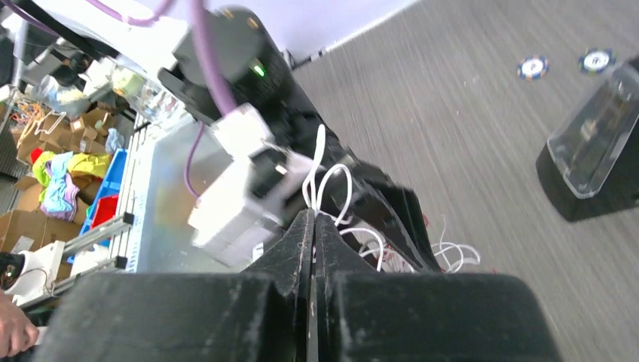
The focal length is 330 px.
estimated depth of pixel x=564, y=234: 39 centimetres.
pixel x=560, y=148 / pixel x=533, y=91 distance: 15 centimetres.
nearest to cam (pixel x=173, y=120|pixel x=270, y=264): Pixel x=270, y=264.
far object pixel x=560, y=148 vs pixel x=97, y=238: Pixel x=97, y=238.
